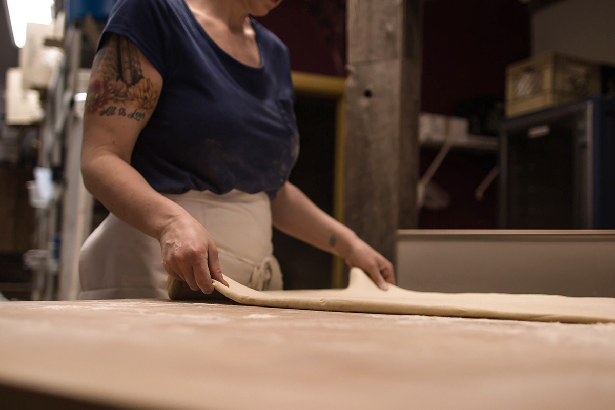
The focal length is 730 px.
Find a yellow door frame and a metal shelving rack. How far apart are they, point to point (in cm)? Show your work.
Yellow door frame: at (337, 95), depth ≈ 318.4 cm
Metal shelving rack: at (65, 187), depth ≈ 274.6 cm
Offset across the image ≈ 111.3 cm
Depth offset = 318.4 − 274.6 = 43.8 cm
Straight-line distance = √(offset across the image² + depth offset²) = √(111.3² + 43.8²) = 119.6 cm
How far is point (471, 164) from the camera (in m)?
3.964
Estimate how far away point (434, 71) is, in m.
3.941
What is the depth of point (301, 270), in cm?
337.2
